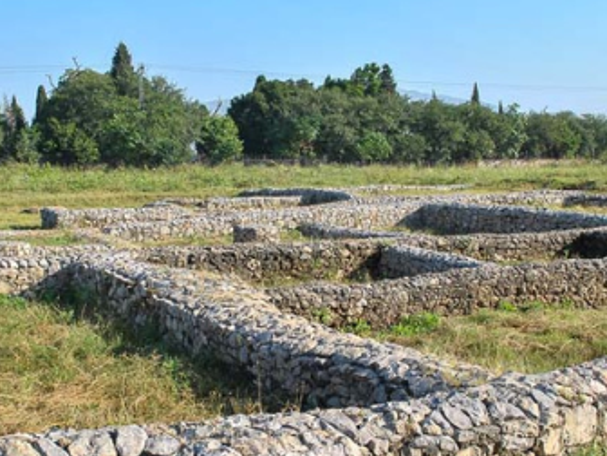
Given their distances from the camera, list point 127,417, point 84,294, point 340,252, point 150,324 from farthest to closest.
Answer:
1. point 340,252
2. point 84,294
3. point 150,324
4. point 127,417

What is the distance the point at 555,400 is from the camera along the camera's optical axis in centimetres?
555

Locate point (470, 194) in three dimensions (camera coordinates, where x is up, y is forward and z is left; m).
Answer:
(1.06, 28.24, -5.38)

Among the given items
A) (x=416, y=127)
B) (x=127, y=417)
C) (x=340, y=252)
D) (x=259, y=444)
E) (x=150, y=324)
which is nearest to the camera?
(x=259, y=444)

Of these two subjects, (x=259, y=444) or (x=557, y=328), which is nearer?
(x=259, y=444)

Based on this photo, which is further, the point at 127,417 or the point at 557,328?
the point at 557,328

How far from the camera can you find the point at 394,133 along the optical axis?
66.1 metres

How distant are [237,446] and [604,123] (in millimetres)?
77693

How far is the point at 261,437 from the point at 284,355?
260 cm

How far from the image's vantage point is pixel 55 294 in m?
12.4

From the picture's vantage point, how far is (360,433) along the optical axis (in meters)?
4.81

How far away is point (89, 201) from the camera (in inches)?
1184

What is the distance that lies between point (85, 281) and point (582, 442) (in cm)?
800

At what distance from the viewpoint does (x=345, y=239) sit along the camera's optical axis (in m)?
16.0

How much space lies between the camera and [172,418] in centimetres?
668

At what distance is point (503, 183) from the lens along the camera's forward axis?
109 feet

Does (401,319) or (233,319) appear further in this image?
(401,319)

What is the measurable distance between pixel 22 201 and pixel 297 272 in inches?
777

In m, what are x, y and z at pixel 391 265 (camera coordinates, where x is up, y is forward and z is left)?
(-0.61, 14.13, -1.42)

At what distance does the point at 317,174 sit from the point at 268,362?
33778 mm

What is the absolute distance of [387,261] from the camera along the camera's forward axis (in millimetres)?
14220

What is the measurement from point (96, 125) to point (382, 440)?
57.7 metres

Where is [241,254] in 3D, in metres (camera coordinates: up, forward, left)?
(-0.42, 13.55, 0.99)
